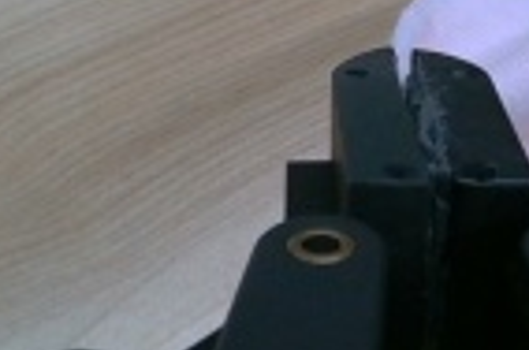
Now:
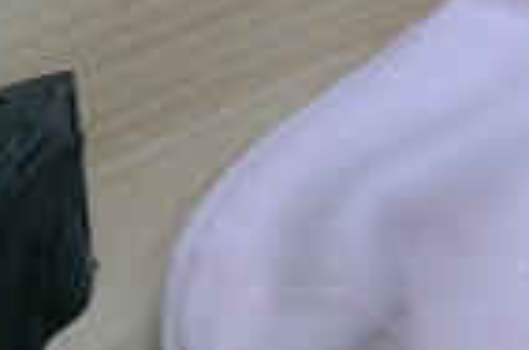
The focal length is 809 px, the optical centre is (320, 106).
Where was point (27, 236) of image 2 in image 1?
on the gripper
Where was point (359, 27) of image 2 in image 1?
out of view
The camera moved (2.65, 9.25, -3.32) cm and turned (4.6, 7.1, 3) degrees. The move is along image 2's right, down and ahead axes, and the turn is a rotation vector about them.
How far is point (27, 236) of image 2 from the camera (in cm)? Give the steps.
Same point in image 1: it moves with the camera, so can't triangulate
Depth by eye ~ 8.2 cm
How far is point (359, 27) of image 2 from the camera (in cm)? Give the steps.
Same point in image 1: out of view, so can't triangulate
Depth by eye ~ 18.7 cm
